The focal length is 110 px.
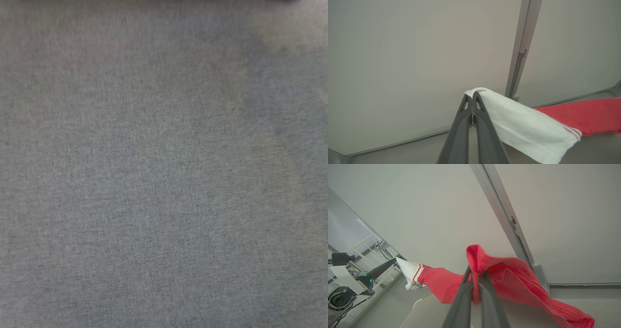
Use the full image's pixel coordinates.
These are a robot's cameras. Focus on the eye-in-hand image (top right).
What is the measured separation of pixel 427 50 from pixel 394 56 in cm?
9.2

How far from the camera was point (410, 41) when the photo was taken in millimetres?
302

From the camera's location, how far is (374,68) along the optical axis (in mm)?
312

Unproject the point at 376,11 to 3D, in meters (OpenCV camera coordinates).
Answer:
(-0.232, -0.180, 0.248)

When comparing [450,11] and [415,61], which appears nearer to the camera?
[450,11]

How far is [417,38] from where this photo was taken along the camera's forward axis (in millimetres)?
303

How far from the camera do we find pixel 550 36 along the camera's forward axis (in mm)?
388

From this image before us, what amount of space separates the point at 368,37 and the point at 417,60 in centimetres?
12.6

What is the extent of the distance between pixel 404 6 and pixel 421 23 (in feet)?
0.163

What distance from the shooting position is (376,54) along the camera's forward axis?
0.295 m

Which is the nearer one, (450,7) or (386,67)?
(450,7)

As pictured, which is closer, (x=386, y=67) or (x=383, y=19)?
(x=383, y=19)

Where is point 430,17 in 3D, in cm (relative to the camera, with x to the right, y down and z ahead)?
(-11.6, -18.2, 28.6)

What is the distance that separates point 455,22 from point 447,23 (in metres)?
0.023

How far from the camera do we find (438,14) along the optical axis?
0.939 ft

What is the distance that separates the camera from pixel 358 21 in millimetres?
248

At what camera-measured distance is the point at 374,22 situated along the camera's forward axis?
0.847 ft
